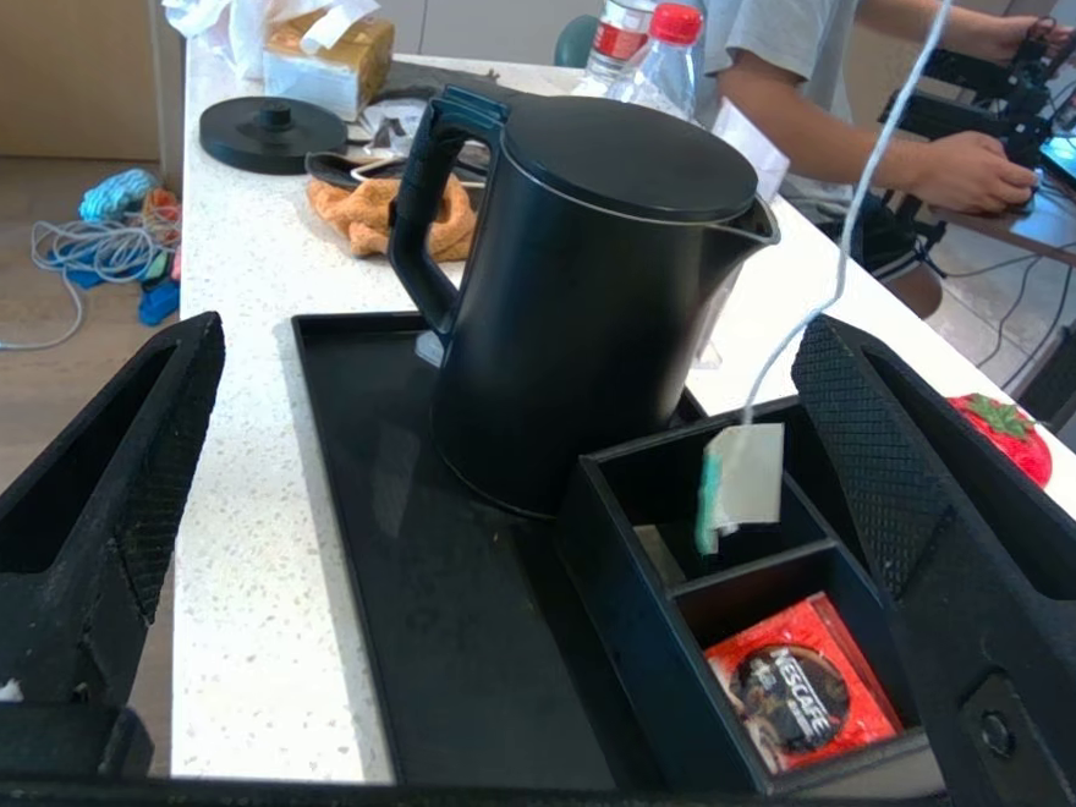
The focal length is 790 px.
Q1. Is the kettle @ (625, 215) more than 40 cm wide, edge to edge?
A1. no

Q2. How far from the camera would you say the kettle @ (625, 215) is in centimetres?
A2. about 32.8 cm

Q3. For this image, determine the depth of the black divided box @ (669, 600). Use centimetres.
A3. about 31.6 cm

